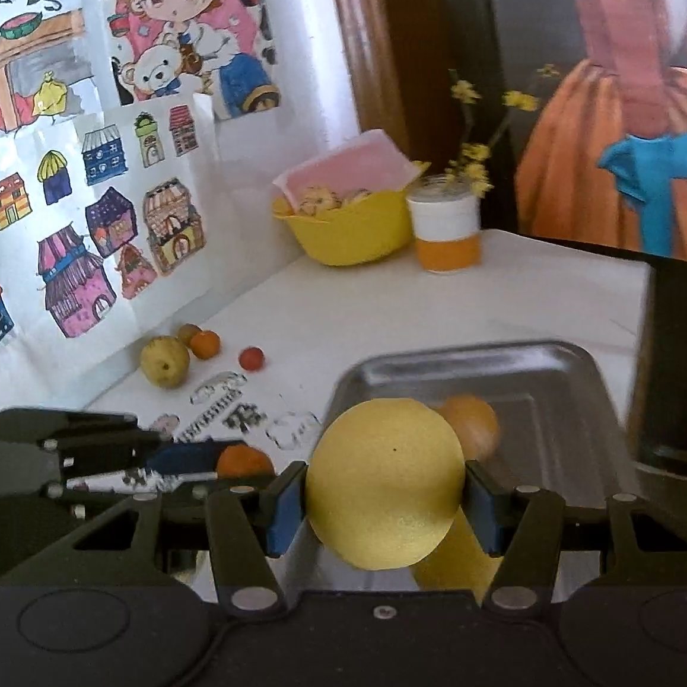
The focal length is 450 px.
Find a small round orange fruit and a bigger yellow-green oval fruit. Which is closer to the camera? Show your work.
Small round orange fruit: at (239, 459), depth: about 20.8 cm
Bigger yellow-green oval fruit: at (385, 473), depth: about 11.6 cm
Compare the depths: 11.6 < 20.8
Answer: bigger yellow-green oval fruit
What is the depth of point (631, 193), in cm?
64.6
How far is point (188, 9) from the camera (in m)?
0.385
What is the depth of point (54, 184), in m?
0.326
